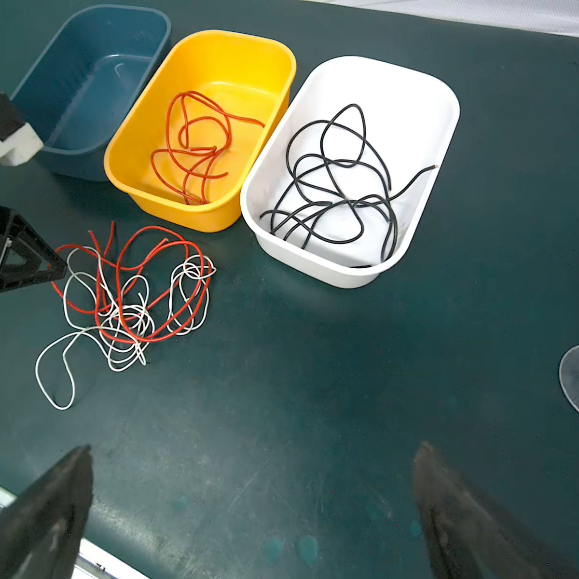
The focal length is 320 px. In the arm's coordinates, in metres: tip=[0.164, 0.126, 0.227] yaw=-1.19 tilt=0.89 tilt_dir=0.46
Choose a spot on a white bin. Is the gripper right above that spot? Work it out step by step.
White bin: at (408, 103)
Going straight down, the gripper lands at: (270, 449)
Gap right in the image ≈ 0.177 m
Gap up in the image ≈ 0.349 m
Image right, in the arm's axes = (cos(yaw), sin(yaw)) = (cos(-1.19), sin(-1.19)) = (0.372, -0.928)
Image up, in the arm's axes = (-sin(yaw), cos(yaw)) = (0.928, 0.372)
Move = gap right · image right + gap up · image up = 0.177 · (0.372, -0.928) + 0.349 · (0.928, 0.372) = (0.390, -0.034) m
Goal = tip + move = (0.164, 0.126) + (0.390, -0.034) = (0.554, 0.092) m
Distance to move = √(0.390² + (-0.034)²) = 0.391 m
Lined up (within 0.02 m)? 0.391 ≥ 0.02, so no
